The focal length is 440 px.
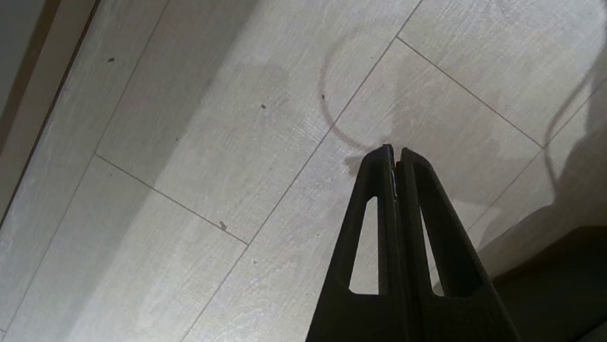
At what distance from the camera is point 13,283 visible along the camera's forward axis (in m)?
0.58

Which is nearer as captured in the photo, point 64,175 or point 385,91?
point 385,91

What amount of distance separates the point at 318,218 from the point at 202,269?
0.504 feet

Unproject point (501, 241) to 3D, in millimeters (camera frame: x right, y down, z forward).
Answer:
(222, 79, 470)

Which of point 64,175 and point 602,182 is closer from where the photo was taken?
point 602,182

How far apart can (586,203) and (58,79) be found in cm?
55.1

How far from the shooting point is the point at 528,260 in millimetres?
473

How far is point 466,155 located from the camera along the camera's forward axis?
0.44 metres

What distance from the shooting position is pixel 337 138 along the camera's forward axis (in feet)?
1.48

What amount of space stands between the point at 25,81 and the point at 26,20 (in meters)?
0.06

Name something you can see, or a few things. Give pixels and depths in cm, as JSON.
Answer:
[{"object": "wall skirting", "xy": [22, 136], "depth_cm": 47.4}]

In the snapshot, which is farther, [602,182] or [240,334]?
[240,334]

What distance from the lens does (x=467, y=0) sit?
1.273 feet

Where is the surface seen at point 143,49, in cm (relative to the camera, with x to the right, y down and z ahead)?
(-15.1, -11.6, 44.3)

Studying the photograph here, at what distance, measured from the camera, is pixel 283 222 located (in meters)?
0.49

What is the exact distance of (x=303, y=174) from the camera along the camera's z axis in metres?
0.47

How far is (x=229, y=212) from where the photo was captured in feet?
1.63

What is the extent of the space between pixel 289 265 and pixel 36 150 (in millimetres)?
295
